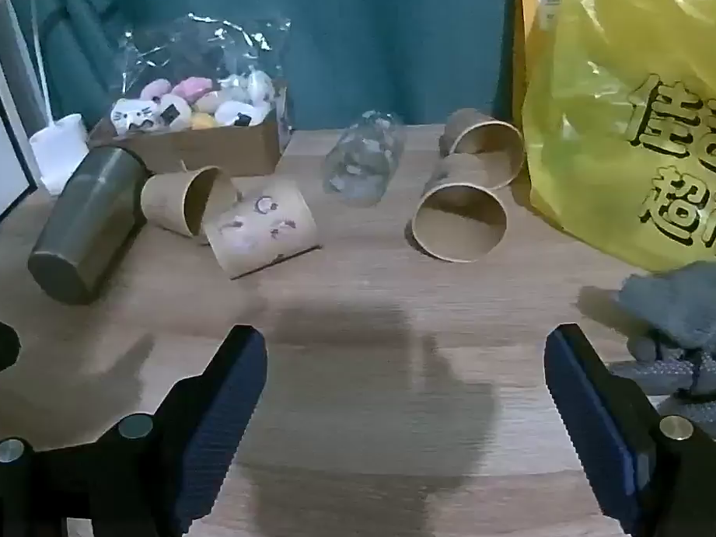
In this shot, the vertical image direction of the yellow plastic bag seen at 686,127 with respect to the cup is up.
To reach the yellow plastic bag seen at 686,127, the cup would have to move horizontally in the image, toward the right.
